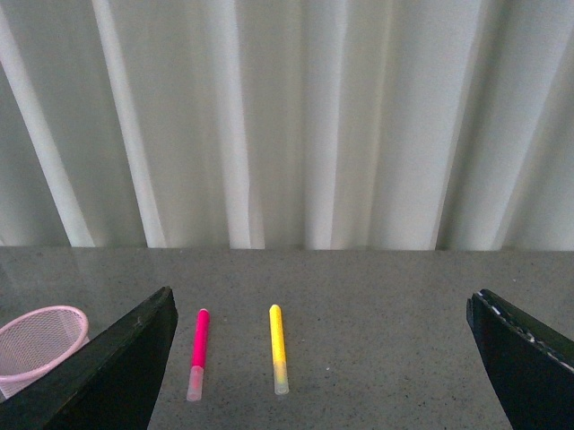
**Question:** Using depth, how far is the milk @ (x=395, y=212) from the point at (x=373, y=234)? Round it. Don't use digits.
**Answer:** No milk in view

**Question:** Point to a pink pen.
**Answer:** (x=199, y=352)

